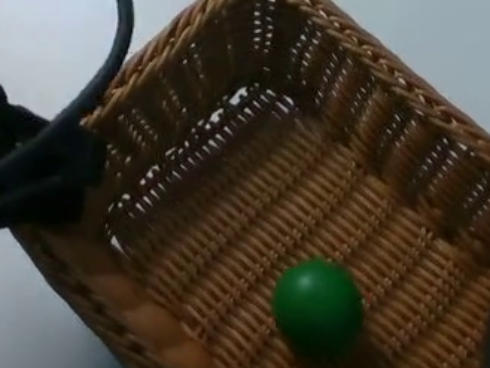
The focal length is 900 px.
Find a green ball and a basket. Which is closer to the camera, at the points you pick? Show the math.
Green ball: pixel (317, 298), depth ≈ 42.9 cm
Basket: pixel (274, 142), depth ≈ 51.3 cm
Depths: 42.9 < 51.3
Answer: green ball
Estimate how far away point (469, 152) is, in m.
0.444
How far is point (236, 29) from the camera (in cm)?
48.9
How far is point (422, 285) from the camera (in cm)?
47.1
